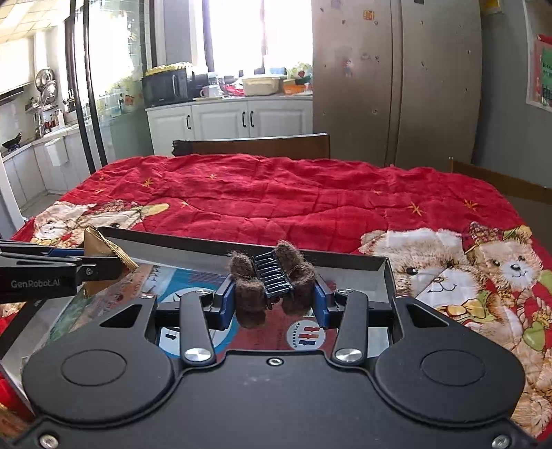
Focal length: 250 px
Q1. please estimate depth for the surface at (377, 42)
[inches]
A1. 37.3 inches

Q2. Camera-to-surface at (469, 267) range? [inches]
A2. 9.1 inches

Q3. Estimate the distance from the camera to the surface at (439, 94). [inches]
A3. 38.7 inches

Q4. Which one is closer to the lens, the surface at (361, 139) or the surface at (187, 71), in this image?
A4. the surface at (361, 139)

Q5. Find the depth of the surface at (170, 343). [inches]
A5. 6.9 inches

